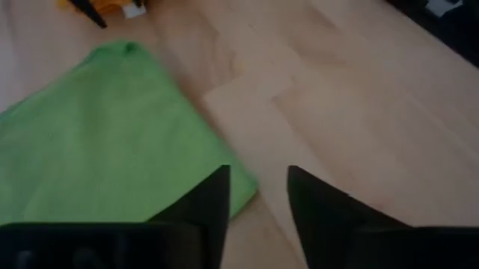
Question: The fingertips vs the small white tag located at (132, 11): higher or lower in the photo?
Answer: Lower

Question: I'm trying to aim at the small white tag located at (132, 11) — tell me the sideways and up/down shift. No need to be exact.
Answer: Left by 124 mm and up by 93 mm

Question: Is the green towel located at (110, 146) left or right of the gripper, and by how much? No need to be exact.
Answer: Left by 114 mm

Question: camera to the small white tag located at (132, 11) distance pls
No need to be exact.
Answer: 248 mm

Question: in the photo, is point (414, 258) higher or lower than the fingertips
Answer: Lower

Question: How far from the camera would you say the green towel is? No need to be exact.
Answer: 190 mm

